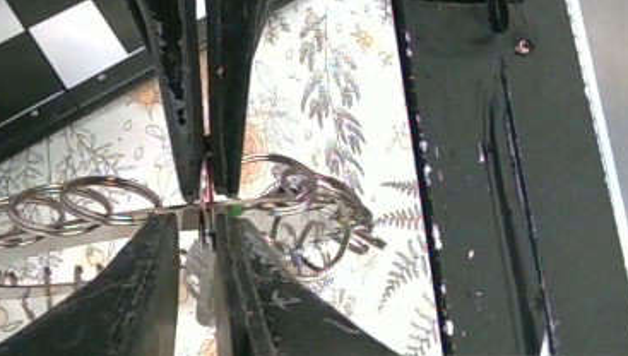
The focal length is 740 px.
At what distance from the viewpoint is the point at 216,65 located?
0.444ft

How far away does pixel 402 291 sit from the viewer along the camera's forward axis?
401 millimetres

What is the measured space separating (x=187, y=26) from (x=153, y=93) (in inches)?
10.02

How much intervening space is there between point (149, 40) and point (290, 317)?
0.241ft

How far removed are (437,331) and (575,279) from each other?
93 mm

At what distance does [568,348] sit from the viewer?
42.8 centimetres

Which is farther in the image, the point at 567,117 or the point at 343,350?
the point at 567,117

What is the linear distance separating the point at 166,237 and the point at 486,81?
35.9cm

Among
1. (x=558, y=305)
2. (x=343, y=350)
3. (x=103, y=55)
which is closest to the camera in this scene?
(x=343, y=350)

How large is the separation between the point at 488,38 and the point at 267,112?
0.507 feet

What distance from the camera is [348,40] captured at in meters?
0.430

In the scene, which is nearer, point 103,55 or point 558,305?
point 103,55

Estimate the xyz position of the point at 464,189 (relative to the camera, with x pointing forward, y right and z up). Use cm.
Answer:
(43.2, 8.3, -0.6)

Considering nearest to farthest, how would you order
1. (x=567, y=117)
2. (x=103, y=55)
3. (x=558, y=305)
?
(x=103, y=55) → (x=558, y=305) → (x=567, y=117)

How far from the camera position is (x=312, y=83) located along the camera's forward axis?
1.358 ft

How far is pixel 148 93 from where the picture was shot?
1.229 ft

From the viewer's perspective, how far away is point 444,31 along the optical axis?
455 mm

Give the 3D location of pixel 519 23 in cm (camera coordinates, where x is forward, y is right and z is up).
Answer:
(47.7, 12.6, 9.7)

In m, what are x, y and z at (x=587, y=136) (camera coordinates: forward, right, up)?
(0.473, 0.163, 0.026)

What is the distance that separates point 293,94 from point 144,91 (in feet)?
0.273

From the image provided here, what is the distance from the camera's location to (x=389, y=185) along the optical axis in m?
0.415

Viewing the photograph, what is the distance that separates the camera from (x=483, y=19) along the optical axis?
46.8cm

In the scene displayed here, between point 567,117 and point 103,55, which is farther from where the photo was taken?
point 567,117
